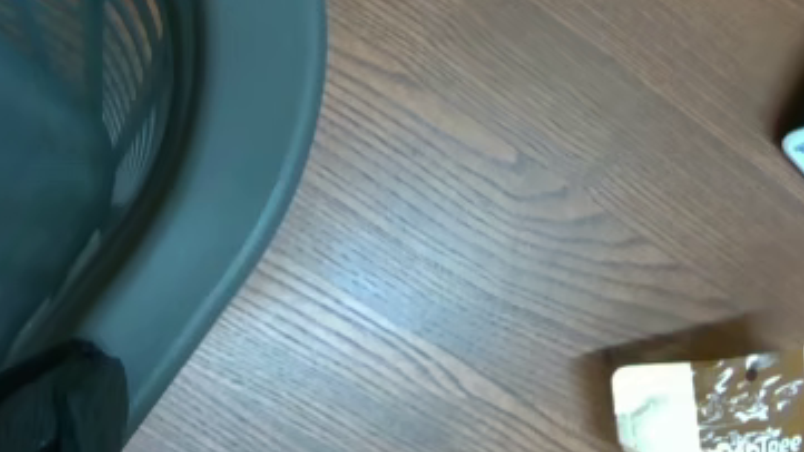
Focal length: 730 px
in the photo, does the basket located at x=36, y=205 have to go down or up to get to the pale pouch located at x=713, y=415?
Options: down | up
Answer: down
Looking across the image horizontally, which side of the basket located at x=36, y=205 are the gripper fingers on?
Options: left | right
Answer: right
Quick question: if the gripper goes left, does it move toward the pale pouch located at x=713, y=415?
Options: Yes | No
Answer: No
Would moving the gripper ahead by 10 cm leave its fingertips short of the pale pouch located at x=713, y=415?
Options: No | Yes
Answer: Yes
